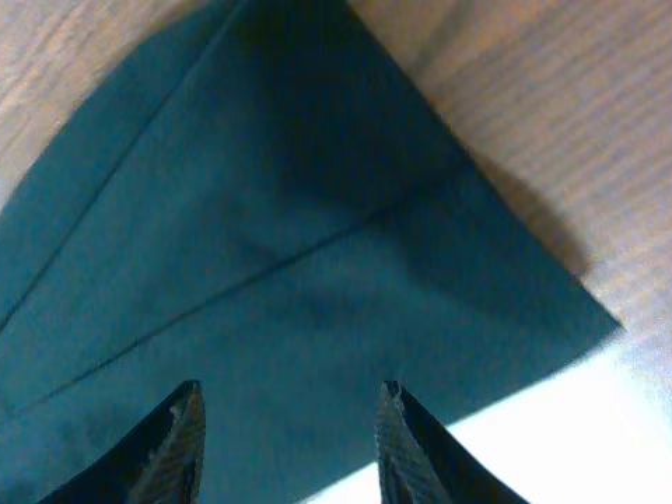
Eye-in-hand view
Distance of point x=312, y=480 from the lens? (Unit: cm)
16.1
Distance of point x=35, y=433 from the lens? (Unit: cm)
18.3
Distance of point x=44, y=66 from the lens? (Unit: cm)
14.7
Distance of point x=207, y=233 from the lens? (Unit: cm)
14.3
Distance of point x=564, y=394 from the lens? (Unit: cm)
13.9
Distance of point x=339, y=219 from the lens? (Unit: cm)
13.5
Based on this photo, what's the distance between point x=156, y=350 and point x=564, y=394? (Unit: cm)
13.4
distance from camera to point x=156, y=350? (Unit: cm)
16.0
